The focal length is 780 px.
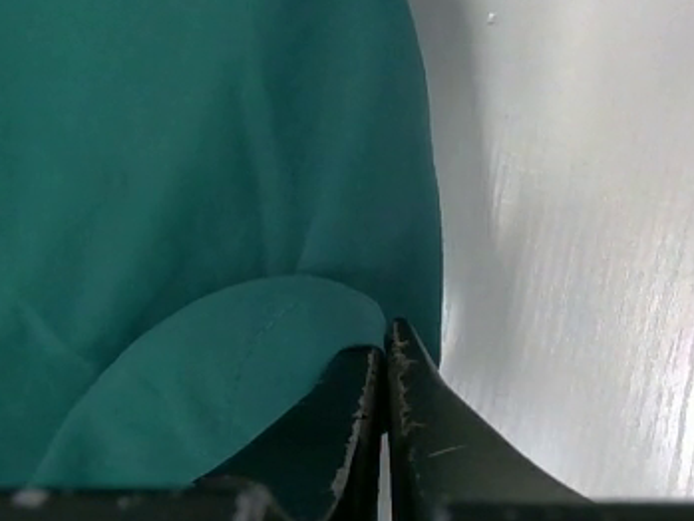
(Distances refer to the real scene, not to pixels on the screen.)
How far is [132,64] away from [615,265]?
0.137 metres

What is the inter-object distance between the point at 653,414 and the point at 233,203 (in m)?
0.127

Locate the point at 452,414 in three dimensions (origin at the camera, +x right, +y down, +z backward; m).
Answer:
(0.014, 0.020, -0.104)

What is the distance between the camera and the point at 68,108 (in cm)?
20.8

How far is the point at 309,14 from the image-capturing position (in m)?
0.188

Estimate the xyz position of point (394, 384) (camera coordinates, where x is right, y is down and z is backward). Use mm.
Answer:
(7, 19, -119)

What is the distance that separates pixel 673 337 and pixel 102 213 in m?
0.155

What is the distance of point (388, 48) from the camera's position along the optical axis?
0.606 ft

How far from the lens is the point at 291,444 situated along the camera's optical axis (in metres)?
0.093

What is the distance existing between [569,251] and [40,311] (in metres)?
0.145

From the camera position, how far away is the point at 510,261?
0.723 feet

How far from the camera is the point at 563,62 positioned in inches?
8.45

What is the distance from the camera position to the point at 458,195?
0.223m

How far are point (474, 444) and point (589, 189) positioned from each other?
139 millimetres

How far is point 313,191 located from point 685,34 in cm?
10.8

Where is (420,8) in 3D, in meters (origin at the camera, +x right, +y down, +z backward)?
(0.021, -0.071, -0.225)

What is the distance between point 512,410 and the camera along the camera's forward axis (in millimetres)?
223

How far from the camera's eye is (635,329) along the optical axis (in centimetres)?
21.2
